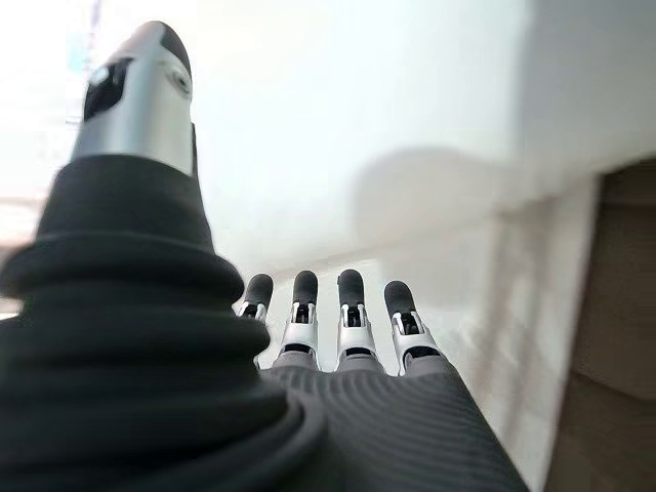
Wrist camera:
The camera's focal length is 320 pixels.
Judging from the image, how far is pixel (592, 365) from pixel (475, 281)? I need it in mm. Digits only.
166

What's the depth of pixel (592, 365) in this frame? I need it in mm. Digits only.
351

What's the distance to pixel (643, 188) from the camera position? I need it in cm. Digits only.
33.6

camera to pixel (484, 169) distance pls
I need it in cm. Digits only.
30.1

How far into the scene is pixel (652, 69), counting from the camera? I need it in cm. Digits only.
23.8

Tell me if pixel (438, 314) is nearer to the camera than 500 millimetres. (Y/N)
Y

